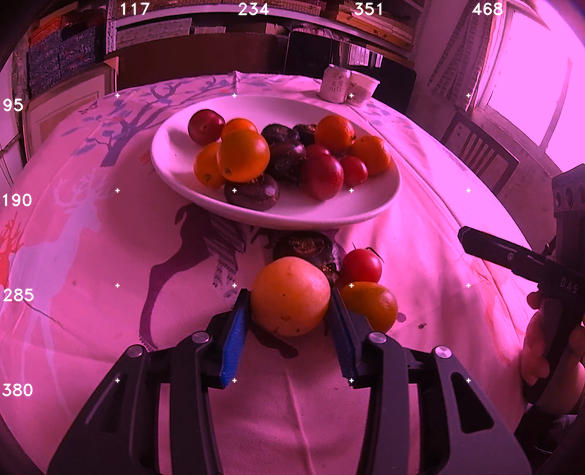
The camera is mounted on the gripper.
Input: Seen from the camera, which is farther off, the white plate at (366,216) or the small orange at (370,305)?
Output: the white plate
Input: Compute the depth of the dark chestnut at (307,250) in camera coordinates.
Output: 14.0 centimeters
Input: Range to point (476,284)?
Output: 17.2 centimeters
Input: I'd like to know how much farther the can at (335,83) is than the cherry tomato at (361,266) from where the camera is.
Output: 27.2 centimeters
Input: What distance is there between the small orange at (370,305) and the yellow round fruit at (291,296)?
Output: 4.4 centimeters
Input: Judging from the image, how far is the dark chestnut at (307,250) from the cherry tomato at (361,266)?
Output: 3.6 centimeters
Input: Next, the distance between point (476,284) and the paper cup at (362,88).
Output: 47.6 centimeters
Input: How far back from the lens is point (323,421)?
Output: 9.3 centimeters
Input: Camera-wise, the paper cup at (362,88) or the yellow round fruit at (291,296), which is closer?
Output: the yellow round fruit
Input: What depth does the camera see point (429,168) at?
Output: 31.4 centimeters
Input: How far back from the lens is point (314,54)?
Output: 87.5 centimeters
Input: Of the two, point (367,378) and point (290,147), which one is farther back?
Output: point (290,147)
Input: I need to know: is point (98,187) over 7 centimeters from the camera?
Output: yes
